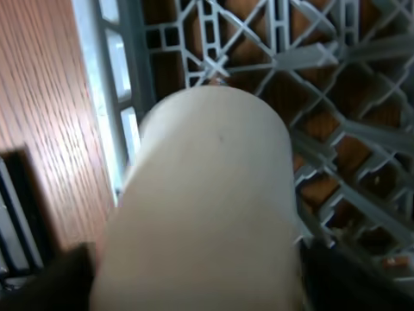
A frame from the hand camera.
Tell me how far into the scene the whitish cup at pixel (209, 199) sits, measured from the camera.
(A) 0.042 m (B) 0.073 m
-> (B)
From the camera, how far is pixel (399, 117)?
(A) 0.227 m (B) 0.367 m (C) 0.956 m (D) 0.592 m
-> (A)
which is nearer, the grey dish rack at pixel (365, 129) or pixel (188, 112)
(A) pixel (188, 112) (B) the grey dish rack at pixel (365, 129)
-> (A)
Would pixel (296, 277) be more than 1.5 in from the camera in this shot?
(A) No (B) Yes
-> (B)
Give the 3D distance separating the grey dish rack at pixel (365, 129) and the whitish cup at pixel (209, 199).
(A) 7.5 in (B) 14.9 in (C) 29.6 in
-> (A)
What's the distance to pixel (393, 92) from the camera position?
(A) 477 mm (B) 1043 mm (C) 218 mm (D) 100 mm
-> (C)
